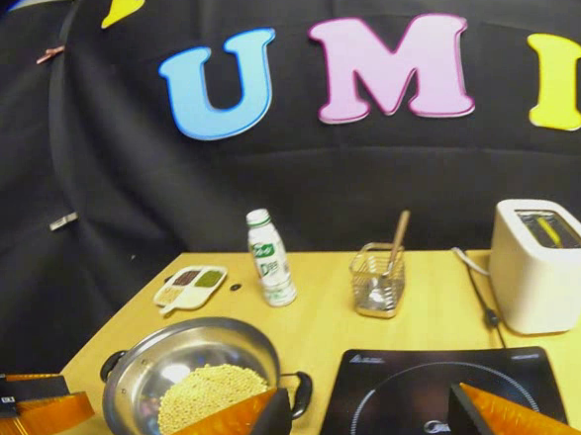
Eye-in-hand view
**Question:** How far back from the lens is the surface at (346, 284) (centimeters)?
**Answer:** 63.9 cm

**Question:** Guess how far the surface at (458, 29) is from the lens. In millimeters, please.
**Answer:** 591 mm

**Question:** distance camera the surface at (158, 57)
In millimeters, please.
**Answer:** 817 mm

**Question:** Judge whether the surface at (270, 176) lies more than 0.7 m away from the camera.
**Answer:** Yes

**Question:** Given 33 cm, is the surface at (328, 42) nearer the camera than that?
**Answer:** No

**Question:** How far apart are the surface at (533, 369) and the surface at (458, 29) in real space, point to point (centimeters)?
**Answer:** 85.4 cm

